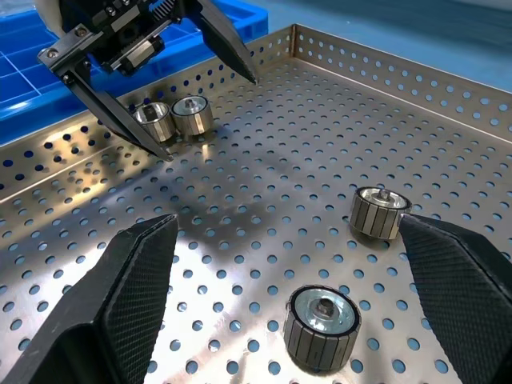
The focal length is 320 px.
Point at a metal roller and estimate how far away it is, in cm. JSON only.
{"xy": [378, 207], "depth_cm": 18.9}
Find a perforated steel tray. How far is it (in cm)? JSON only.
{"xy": [342, 115], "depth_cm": 30.9}
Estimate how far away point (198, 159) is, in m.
0.275
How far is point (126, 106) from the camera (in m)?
0.288
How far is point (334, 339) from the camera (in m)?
0.138
